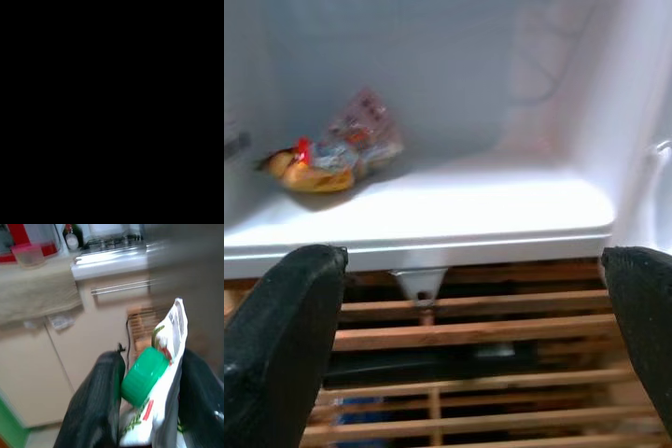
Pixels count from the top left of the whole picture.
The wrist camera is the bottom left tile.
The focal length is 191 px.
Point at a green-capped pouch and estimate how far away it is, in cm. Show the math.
Position in the image: (158, 377)
Endpoints: (132, 370), (180, 375)
Apparent size = sqrt((180 - 132)^2 + (375 - 370)^2) = 48 px
Real size ≈ 2.0 cm
Depth = focal length * real size / apparent size = 191 * 2.0 / 48 = 8.0 cm
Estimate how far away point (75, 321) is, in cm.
66.1
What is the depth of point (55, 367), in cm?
76.2
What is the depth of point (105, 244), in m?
0.759
